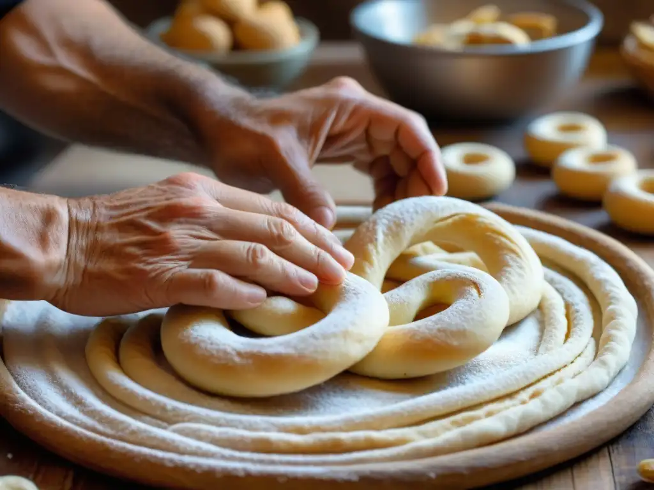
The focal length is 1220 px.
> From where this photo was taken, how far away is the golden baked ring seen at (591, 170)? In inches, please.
About 40.5 inches from the camera.
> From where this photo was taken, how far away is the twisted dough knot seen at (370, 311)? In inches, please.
About 28.8 inches from the camera.
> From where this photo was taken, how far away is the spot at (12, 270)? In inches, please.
About 29.1 inches from the camera.
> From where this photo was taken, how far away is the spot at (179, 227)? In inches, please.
About 30.0 inches from the camera.
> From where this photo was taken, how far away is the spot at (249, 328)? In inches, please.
About 30.4 inches from the camera.
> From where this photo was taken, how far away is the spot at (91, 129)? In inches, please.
About 41.5 inches from the camera.
